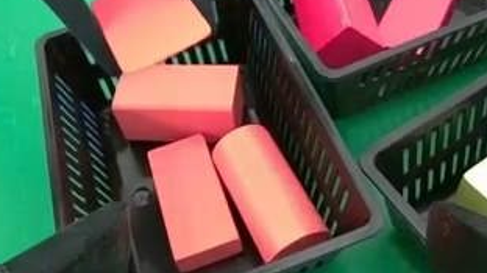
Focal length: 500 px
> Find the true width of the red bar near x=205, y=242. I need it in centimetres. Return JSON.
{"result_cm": 2.9}
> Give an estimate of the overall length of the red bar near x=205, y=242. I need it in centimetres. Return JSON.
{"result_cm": 6.0}
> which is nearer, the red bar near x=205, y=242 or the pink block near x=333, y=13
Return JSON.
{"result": "red bar"}
